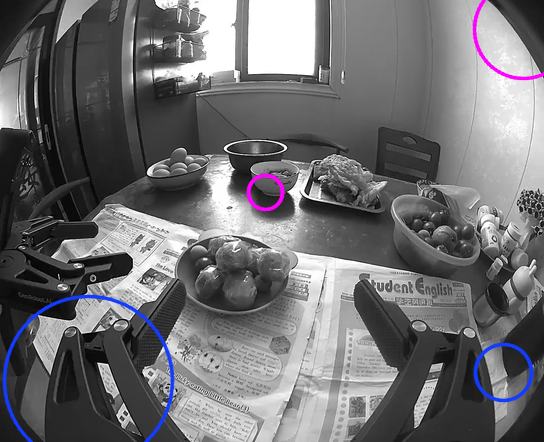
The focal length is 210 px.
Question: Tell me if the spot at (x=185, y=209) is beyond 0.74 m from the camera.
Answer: no

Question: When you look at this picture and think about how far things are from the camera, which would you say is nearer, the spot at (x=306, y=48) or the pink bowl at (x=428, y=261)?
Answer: the pink bowl at (x=428, y=261)

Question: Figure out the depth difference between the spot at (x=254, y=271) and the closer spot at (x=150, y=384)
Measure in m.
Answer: about 0.116 m

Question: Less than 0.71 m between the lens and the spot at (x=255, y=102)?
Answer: no

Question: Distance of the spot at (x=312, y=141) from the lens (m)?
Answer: about 1.186 m

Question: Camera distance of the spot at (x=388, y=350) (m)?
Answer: about 0.065 m

